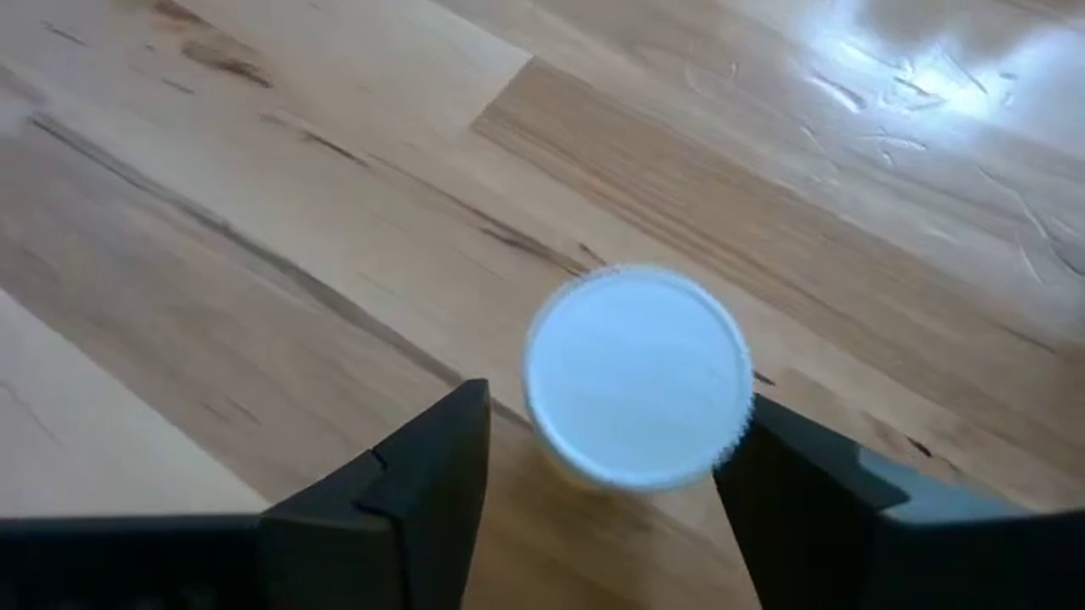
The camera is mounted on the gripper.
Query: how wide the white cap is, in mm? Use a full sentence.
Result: Measured across, the white cap comes to 27 millimetres.
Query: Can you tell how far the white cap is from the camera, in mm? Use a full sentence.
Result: In this image, the depth of the white cap is roughly 65 millimetres.
